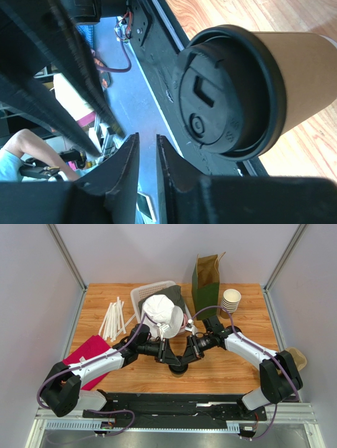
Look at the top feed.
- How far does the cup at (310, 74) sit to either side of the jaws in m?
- The off-center distance of the cup at (310, 74) from the gripper centerline is 0.09m to the right.
